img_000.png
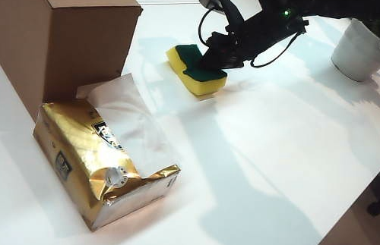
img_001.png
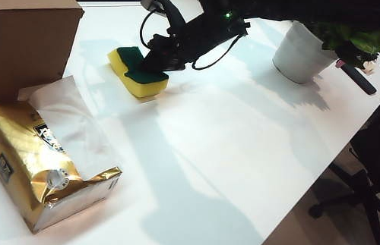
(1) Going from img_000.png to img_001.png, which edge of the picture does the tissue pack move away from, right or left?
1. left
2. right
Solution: 2.
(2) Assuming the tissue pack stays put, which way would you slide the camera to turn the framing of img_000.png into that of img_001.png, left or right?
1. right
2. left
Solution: 1.
